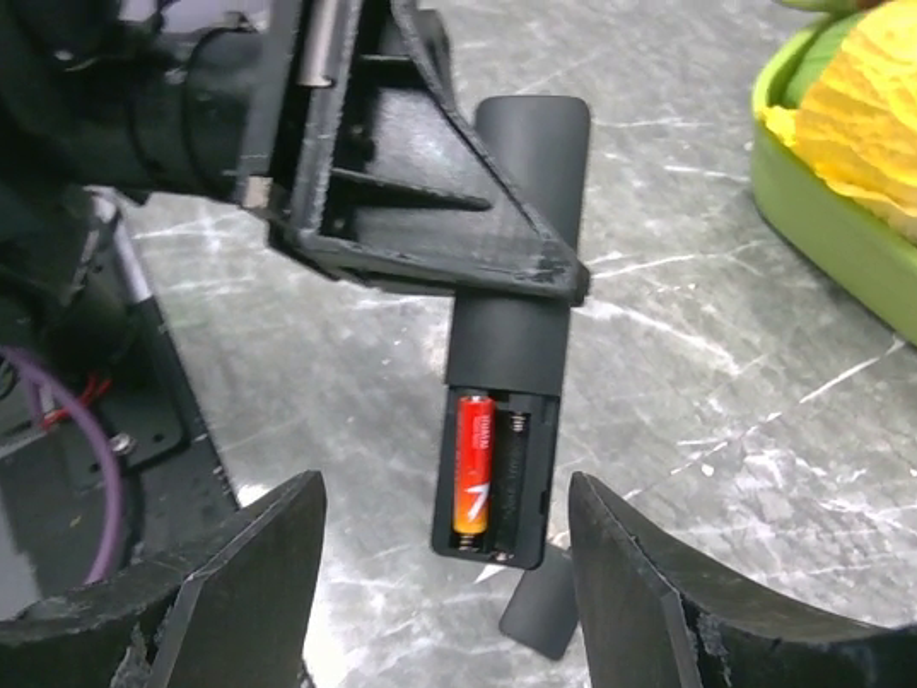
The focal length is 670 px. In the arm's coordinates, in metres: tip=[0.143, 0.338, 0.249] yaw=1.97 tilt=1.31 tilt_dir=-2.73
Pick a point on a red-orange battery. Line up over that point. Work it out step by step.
Red-orange battery: pixel (475, 408)
Going straight down, the gripper lands at: (463, 557)
Offset right in the image ~ 0.005 m
Offset up in the image ~ 0.040 m
Image right, in the arm's axes = (cos(yaw), sin(yaw)) = (cos(1.97), sin(1.97)) = (-0.389, 0.921)
Image up, in the arm's axes = (-sin(yaw), cos(yaw)) = (-0.921, -0.389)
Move = offset right * image right + offset up * image up = 0.005 * (-0.389, 0.921) + 0.040 * (-0.921, -0.389) = (-0.039, -0.011) m
Target = tip + move = (0.143, 0.338) + (-0.039, -0.011) = (0.104, 0.327) m
Distance to move = sqrt((-0.039)**2 + (-0.011)**2) = 0.041 m
Lined up before moving (within 0.02 m)? 0.041 >= 0.02, so no
